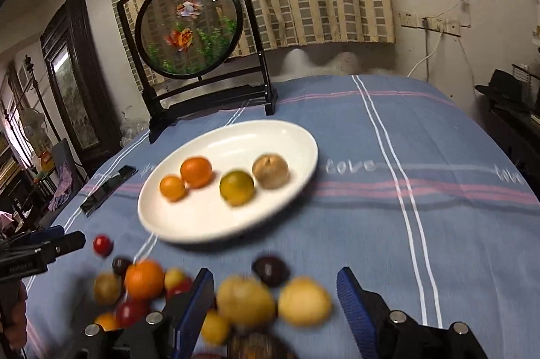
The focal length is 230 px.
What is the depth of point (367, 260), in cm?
19.0
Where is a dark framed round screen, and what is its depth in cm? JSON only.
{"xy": [190, 43], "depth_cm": 43.1}
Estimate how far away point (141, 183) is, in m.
0.39
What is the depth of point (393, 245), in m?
0.19
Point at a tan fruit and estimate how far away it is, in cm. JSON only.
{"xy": [271, 171], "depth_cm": 26.4}
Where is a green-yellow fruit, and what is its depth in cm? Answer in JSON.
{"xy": [237, 187], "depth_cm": 25.2}
